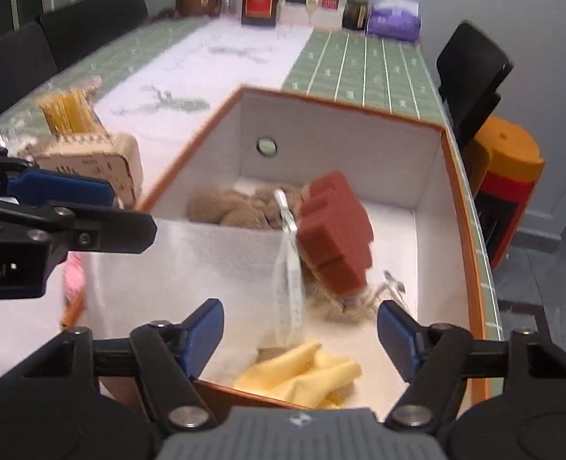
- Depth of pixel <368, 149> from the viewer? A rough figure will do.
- Around 38 cm
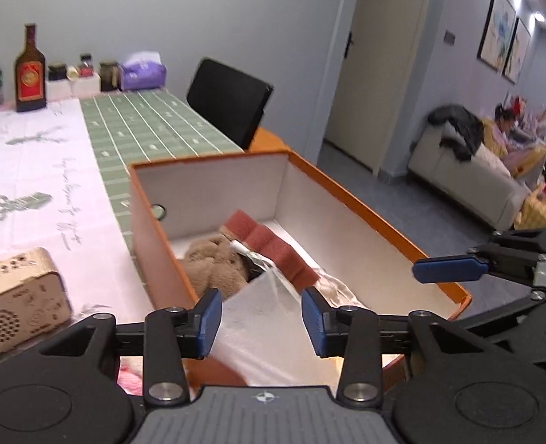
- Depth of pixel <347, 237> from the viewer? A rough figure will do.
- Around 38 cm
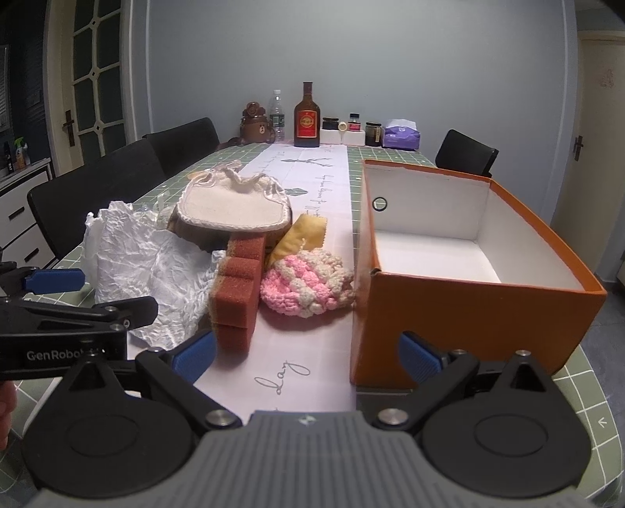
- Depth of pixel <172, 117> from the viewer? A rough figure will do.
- Around 116 cm
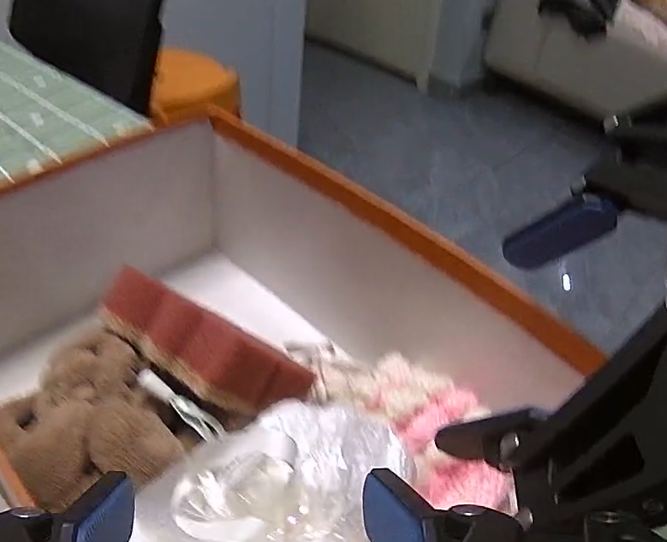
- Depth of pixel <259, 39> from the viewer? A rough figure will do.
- Around 154 cm
